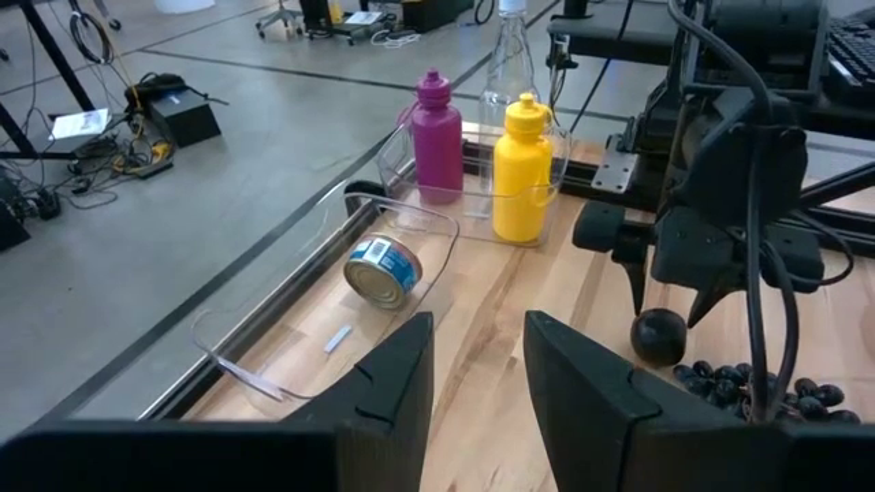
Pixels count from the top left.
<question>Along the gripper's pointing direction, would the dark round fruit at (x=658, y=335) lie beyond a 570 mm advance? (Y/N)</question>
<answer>N.</answer>
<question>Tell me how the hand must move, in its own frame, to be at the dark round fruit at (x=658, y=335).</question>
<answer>Right by 20.2 cm / down by 17.1 cm / forward by 28.2 cm.</answer>
